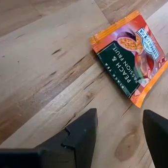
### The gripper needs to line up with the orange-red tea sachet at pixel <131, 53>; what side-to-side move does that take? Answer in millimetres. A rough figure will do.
9 millimetres to the right.

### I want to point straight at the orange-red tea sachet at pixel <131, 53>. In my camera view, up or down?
Up.

